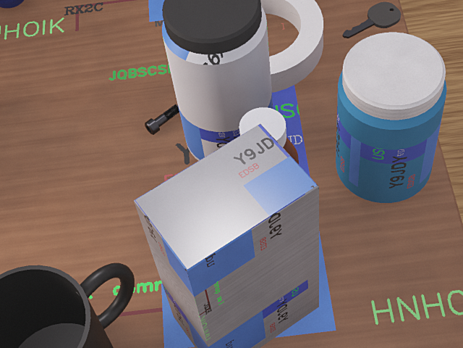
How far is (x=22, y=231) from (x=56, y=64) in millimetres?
172

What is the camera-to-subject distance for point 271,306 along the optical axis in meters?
0.550

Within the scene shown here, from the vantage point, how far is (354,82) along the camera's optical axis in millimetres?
562

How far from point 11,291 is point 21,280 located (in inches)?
0.45

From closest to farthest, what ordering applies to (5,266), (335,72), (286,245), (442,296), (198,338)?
(286,245)
(198,338)
(442,296)
(5,266)
(335,72)

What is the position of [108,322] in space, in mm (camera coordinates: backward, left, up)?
(-585, 86, -103)

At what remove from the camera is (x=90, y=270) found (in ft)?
2.084

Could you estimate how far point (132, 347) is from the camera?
598mm

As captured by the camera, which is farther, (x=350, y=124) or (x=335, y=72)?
(x=335, y=72)

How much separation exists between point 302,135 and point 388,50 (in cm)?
13.4

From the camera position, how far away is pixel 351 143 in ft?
1.963

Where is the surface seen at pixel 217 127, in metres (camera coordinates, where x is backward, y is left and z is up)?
(-0.623, 0.010, 0.035)

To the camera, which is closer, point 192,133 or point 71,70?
point 192,133

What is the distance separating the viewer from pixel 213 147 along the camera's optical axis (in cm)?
64.6

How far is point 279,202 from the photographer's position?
0.467 m

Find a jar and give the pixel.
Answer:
(216, 67)

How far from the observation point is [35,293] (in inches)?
22.32

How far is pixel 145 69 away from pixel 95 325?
28.5cm

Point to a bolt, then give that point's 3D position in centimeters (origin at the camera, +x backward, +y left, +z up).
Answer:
(160, 119), at (-69.8, 5.9, 4.5)
